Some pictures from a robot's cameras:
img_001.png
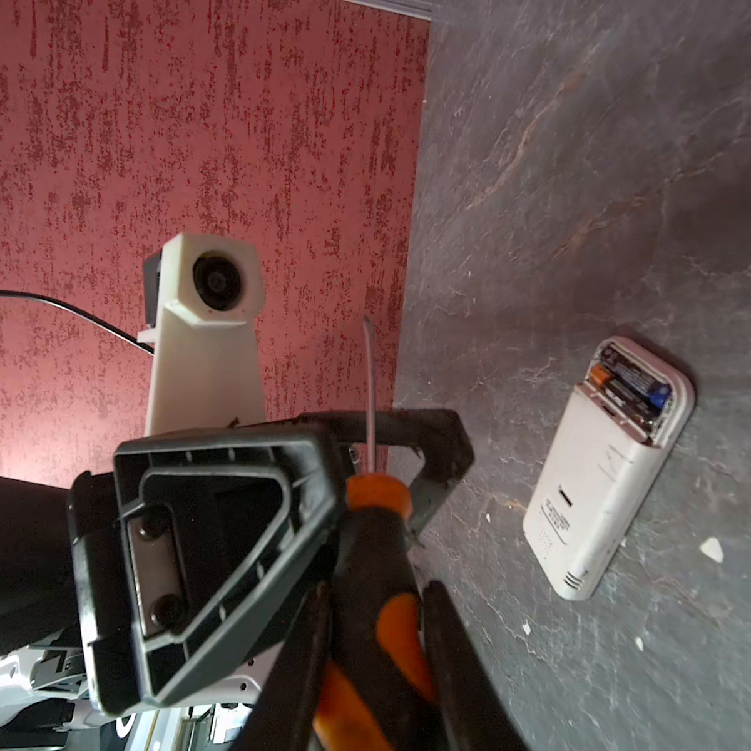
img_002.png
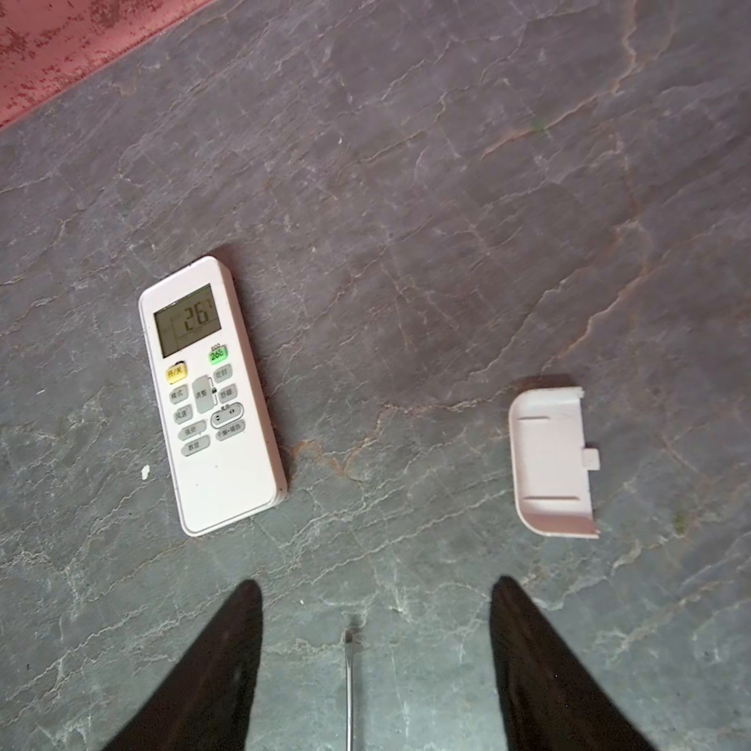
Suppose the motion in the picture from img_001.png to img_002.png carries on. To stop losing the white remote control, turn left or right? left
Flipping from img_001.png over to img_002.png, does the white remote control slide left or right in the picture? left
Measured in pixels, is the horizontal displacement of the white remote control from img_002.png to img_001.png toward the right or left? right
